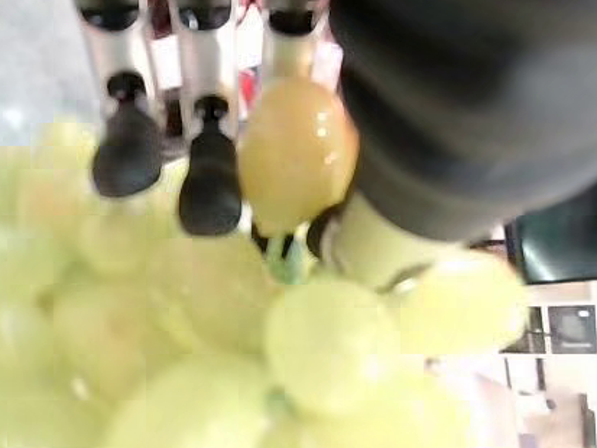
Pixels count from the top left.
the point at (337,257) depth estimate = 10.5 centimeters
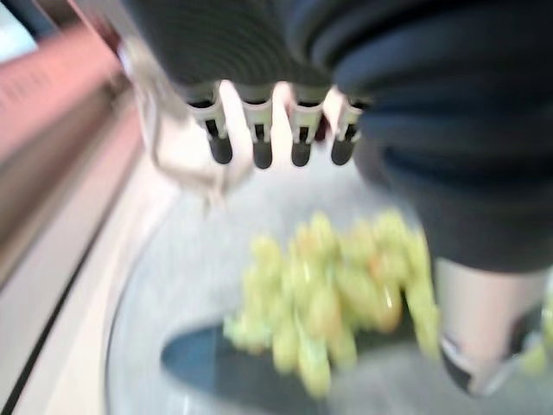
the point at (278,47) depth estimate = 6.8 centimeters
